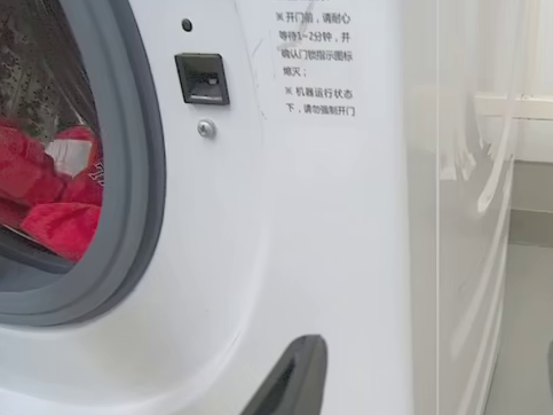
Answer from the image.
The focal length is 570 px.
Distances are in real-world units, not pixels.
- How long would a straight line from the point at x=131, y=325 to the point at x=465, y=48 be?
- 10.2 inches
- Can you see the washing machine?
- yep
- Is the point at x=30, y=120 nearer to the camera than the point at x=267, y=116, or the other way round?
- the point at x=267, y=116
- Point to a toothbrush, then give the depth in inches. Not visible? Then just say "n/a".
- n/a
